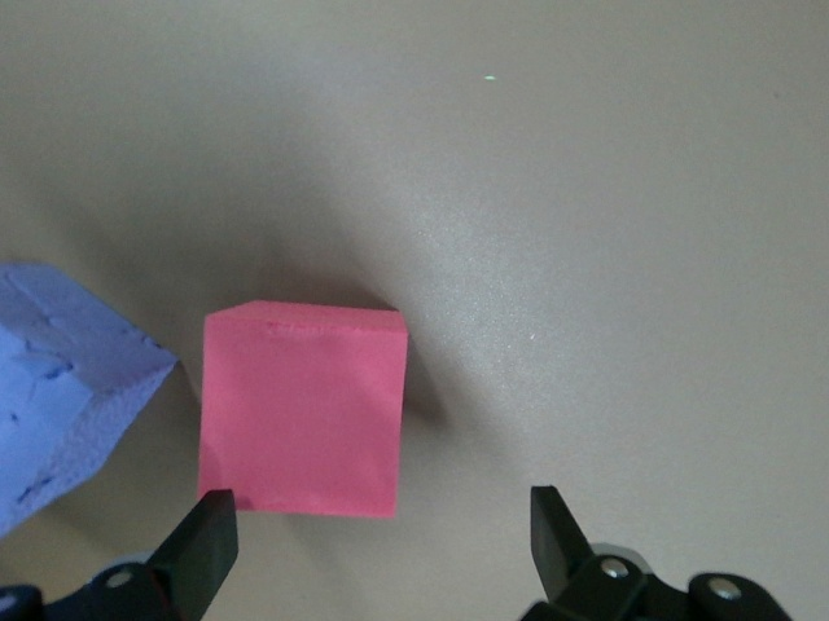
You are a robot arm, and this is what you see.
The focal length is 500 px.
Input: Working leftmost-first in the camera view, which should be grasped before the other, the hot-pink block near (x=303, y=388) or the purple block near (x=82, y=369)?
Output: the purple block
Input: Working leftmost-first in the camera view, which should be grasped before the other, the hot-pink block near (x=303, y=388) or the purple block near (x=82, y=369)?
Output: the purple block
